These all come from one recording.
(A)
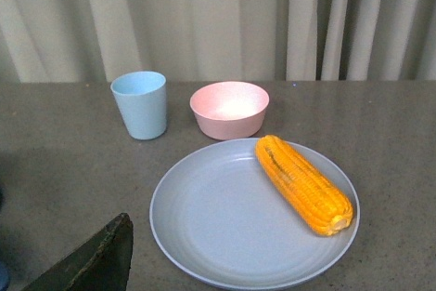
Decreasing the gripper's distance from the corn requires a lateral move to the right.
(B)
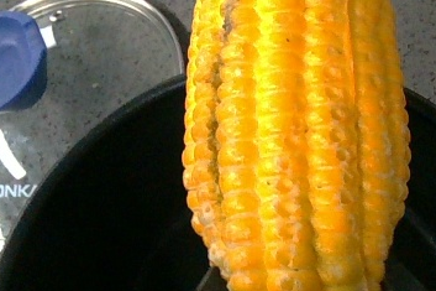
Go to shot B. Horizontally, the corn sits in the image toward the right.
